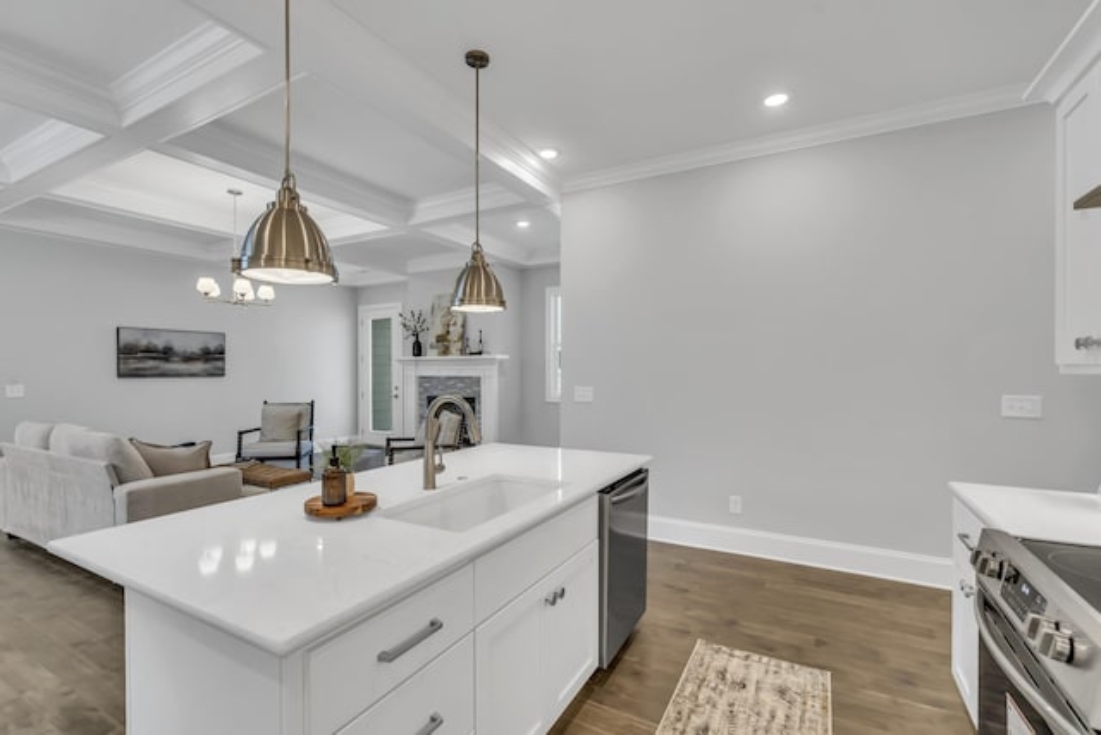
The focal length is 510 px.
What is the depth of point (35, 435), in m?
3.744
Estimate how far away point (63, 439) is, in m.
3.443
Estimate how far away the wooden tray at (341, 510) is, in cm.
156.4
